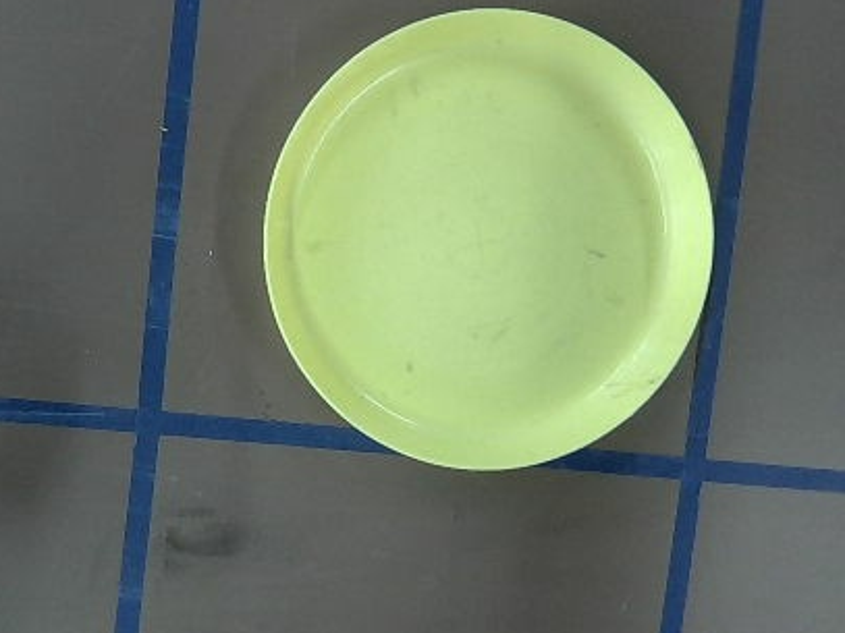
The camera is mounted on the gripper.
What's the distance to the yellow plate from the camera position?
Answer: 15.7 inches
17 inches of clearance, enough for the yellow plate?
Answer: Yes
